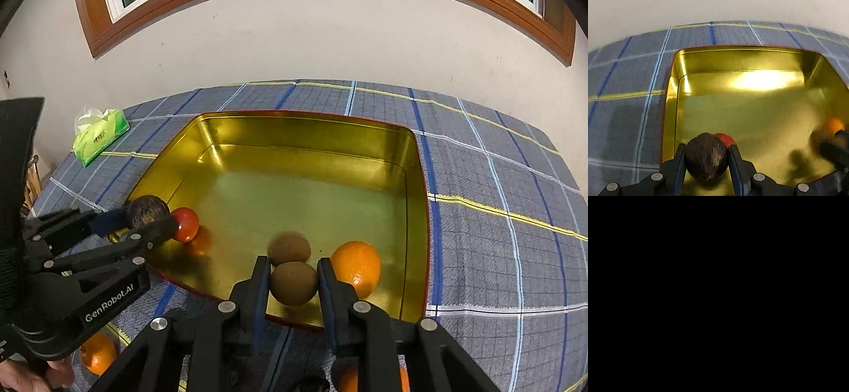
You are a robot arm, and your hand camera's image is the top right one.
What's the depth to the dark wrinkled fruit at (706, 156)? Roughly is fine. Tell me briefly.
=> The camera is 10 centimeters from the dark wrinkled fruit at (706, 156).
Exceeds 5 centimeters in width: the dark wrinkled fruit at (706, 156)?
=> No
